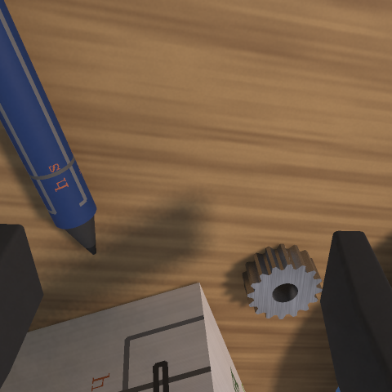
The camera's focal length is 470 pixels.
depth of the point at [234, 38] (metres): 0.117
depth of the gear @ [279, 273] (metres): 0.149
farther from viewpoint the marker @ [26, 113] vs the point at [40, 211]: point at [40, 211]
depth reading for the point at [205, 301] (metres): 0.162
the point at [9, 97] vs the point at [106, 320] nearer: point at [9, 97]
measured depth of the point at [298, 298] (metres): 0.157
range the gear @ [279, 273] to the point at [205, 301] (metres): 0.029
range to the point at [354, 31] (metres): 0.118
